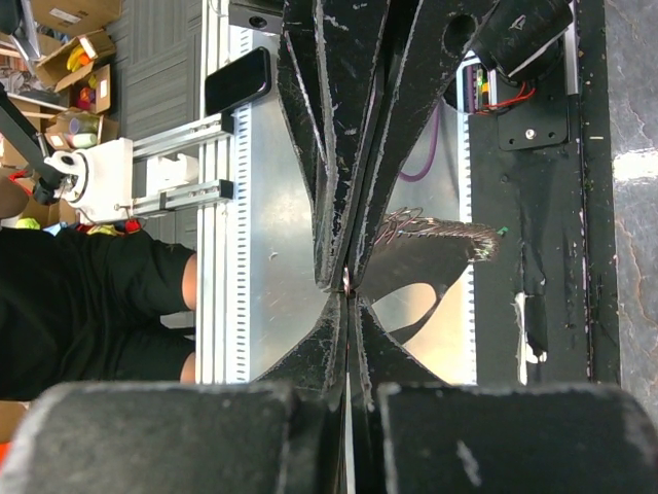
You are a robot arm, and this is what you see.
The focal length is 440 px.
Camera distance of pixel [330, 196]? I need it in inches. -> 4.9 in.
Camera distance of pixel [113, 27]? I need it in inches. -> 101.4 in.
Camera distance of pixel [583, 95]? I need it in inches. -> 17.4 in.
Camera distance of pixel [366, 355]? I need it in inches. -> 3.5 in.
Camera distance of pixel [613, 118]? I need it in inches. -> 16.5 in.
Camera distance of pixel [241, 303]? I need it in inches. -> 27.7 in.
